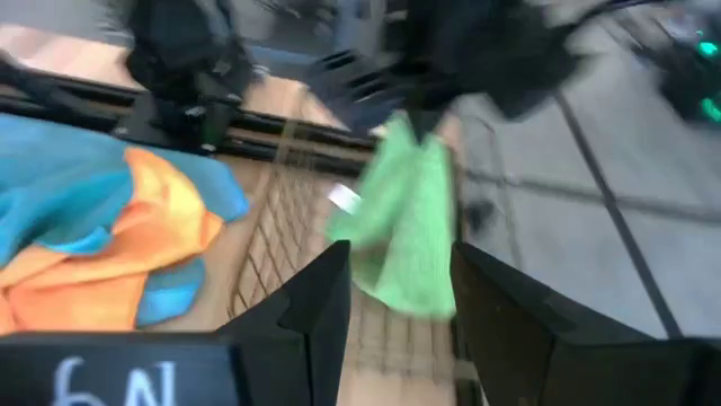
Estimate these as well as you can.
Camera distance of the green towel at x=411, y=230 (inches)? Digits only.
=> 11.8
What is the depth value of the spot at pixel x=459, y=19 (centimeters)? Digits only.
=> 20.2
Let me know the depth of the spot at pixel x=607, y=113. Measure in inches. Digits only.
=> 85.3
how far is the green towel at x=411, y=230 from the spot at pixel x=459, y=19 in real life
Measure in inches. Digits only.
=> 6.3
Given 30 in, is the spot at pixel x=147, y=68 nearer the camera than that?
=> yes
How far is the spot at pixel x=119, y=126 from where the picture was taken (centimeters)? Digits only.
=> 44.4
